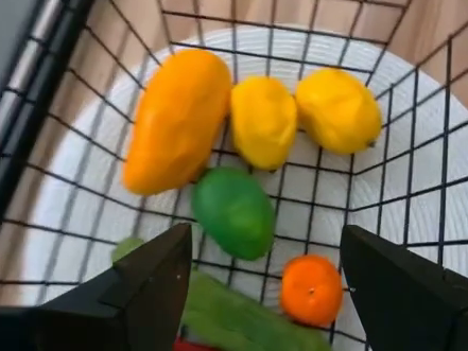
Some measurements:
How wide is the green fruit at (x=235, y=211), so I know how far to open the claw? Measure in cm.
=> 6.4cm wide.
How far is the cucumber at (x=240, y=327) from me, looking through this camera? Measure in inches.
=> Depth: 8.2in.
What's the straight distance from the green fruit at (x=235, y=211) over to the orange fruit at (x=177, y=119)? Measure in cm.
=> Straight line: 7.1cm.
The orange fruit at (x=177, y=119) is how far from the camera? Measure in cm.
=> I'd say 22.6cm.
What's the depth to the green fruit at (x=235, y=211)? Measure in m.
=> The green fruit at (x=235, y=211) sits about 0.219m away.
